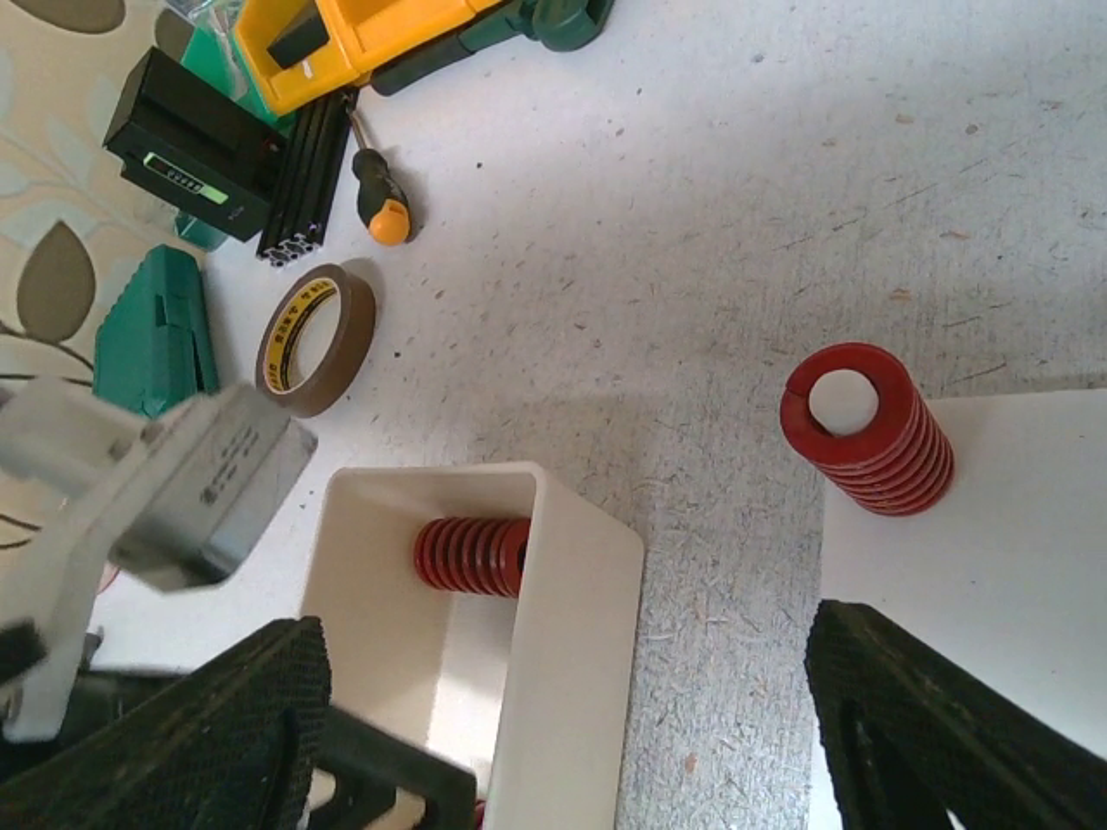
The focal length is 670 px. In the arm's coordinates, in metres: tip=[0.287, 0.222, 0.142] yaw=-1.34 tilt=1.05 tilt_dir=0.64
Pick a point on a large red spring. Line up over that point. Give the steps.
Large red spring: at (874, 440)
Spot straight below the gripper: (830, 692)
Gap right in the image ≈ 0.036 m
Gap up in the image ≈ 0.048 m
Image right, in the arm's axes = (cos(yaw), sin(yaw)) = (cos(-1.34), sin(-1.34)) = (0.229, -0.973)
Image up, in the arm's axes = (-sin(yaw), cos(yaw)) = (0.973, 0.229)
Move = gap right * image right + gap up * image up = 0.036 * (0.229, -0.973) + 0.048 * (0.973, 0.229) = (0.055, -0.024) m
Goal = tip + move = (0.287, 0.222) + (0.055, -0.024) = (0.342, 0.198) m
Distance to move = sqrt(0.055^2 + (-0.024)^2) = 0.060 m
Lined up already (within 0.02 m)? 0.060 >= 0.02, so no
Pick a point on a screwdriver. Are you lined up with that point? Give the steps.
Screwdriver: at (383, 203)
Spot straight below the gripper: (830, 692)
Gap right in the image ≈ -0.201 m
Gap up in the image ≈ 0.275 m
Image right, in the arm's axes = (cos(yaw), sin(yaw)) = (cos(-1.34), sin(-1.34)) = (0.229, -0.973)
Image up, in the arm's axes = (-sin(yaw), cos(yaw)) = (0.973, 0.229)
Move = gap right * image right + gap up * image up = -0.201 * (0.229, -0.973) + 0.275 * (0.973, 0.229) = (0.222, 0.259) m
Goal = tip + move = (0.287, 0.222) + (0.222, 0.259) = (0.509, 0.481) m
Distance to move = sqrt(0.222^2 + 0.259^2) = 0.341 m
Lined up (within 0.02 m)? 0.341 >= 0.02, so no
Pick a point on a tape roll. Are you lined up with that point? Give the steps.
Tape roll: at (305, 396)
Spot straight below the gripper: (830, 692)
Gap right in the image ≈ -0.271 m
Gap up in the image ≈ 0.173 m
Image right, in the arm's axes = (cos(yaw), sin(yaw)) = (cos(-1.34), sin(-1.34)) = (0.229, -0.973)
Image up, in the arm's axes = (-sin(yaw), cos(yaw)) = (0.973, 0.229)
Move = gap right * image right + gap up * image up = -0.271 * (0.229, -0.973) + 0.173 * (0.973, 0.229) = (0.106, 0.303) m
Goal = tip + move = (0.287, 0.222) + (0.106, 0.303) = (0.393, 0.525) m
Distance to move = sqrt(0.106^2 + 0.303^2) = 0.321 m
Lined up (within 0.02 m)? 0.321 >= 0.02, so no
